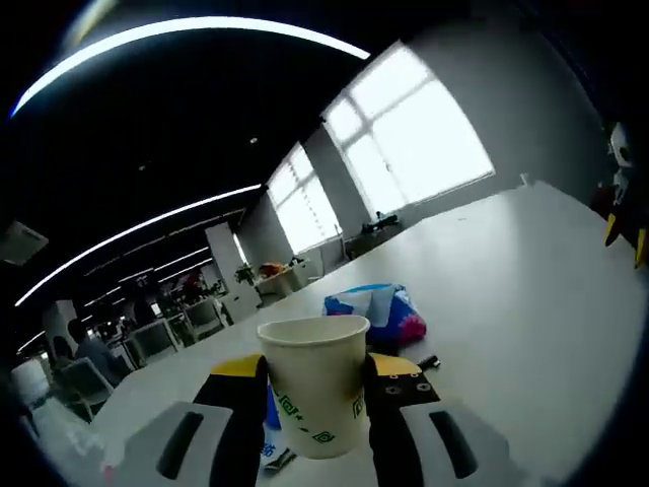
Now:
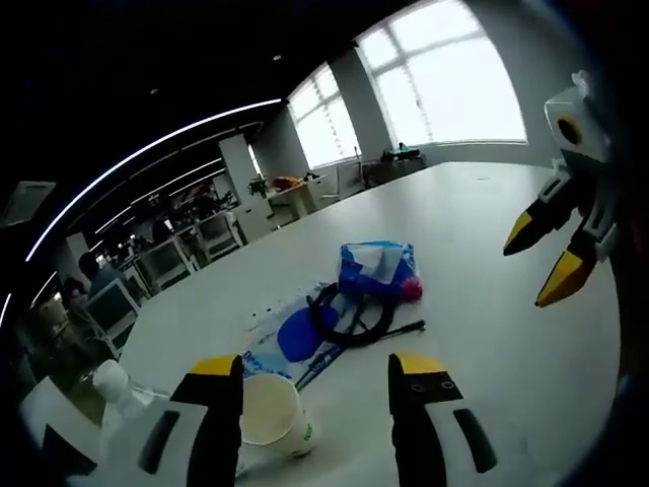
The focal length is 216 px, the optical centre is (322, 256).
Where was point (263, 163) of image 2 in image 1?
[248, 252]
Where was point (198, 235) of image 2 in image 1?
[186, 321]
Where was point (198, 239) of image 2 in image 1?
[187, 326]
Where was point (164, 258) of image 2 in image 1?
[154, 338]
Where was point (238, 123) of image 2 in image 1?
[222, 211]
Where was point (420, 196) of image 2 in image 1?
[405, 249]
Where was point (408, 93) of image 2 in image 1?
[377, 160]
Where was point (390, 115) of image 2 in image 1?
[364, 186]
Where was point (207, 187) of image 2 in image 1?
[196, 276]
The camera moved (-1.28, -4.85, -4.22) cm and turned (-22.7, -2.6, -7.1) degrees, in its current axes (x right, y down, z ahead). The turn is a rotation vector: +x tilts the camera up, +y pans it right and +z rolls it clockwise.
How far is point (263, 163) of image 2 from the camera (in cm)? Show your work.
In image 1: (248, 252)
Lens distortion: too large to triangulate
Depth ≈ 615.8 cm
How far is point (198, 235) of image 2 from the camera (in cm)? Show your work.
In image 1: (186, 321)
Lens distortion: too large to triangulate
Depth ≈ 238.6 cm
